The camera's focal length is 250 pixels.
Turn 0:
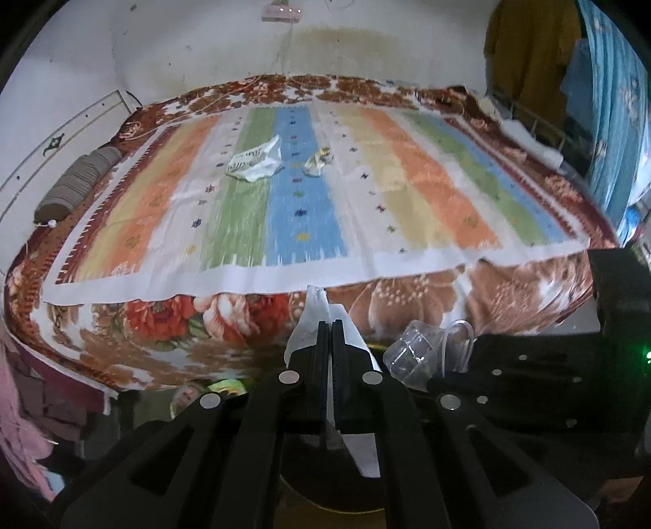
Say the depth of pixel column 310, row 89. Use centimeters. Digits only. 93.9
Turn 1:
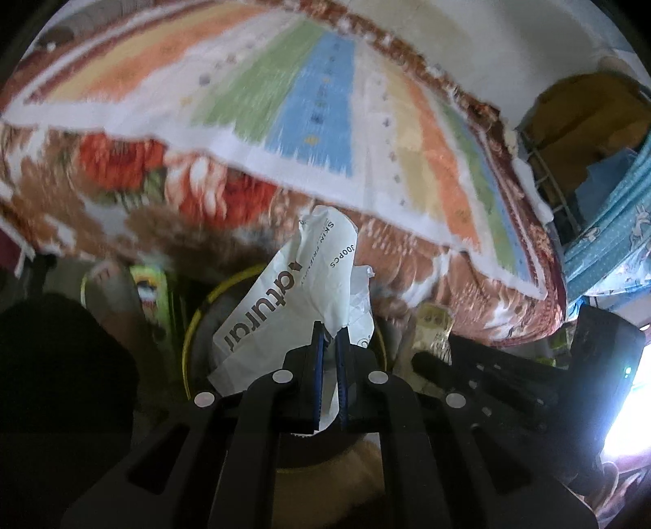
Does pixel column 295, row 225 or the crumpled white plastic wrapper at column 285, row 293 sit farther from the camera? pixel column 295, row 225
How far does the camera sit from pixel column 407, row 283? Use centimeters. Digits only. 34.9
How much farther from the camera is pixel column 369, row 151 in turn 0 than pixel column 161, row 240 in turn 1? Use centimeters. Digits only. 29.6
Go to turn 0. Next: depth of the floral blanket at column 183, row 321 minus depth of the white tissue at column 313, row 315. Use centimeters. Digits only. 16.0
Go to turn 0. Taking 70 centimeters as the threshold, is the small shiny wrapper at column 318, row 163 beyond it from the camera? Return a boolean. False
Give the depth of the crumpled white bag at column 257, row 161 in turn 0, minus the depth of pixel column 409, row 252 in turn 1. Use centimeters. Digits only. 12.0
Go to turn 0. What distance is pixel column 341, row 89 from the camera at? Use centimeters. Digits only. 94.8
